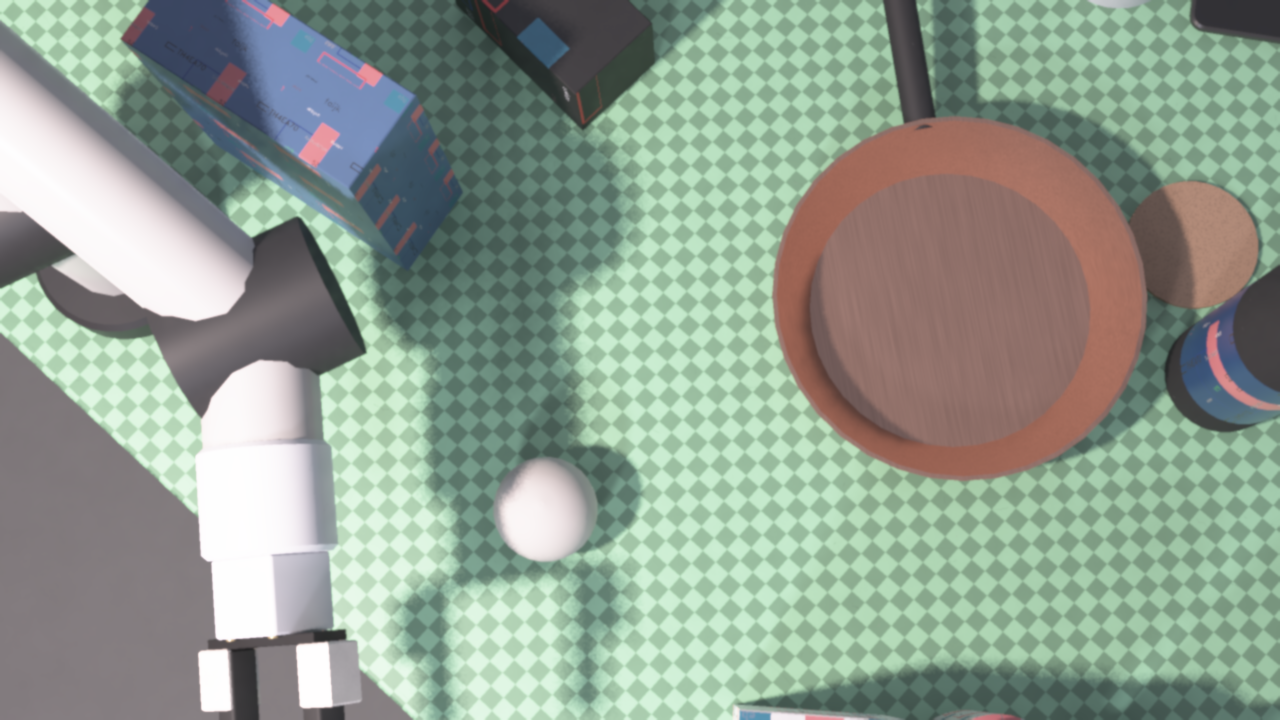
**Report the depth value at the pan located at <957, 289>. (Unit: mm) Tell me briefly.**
About 1165 mm from the camera.

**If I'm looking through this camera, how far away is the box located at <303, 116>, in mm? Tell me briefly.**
989 mm from the camera.

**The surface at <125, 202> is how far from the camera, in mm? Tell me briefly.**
It's 894 mm away.

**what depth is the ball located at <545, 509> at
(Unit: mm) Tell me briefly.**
Roughly 1085 mm from the viewpoint.

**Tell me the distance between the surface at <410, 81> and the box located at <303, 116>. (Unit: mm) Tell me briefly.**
About 227 mm.

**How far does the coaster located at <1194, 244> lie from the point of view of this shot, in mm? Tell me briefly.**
About 1165 mm.

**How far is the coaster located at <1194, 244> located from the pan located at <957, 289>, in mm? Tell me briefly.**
Looks like 161 mm.

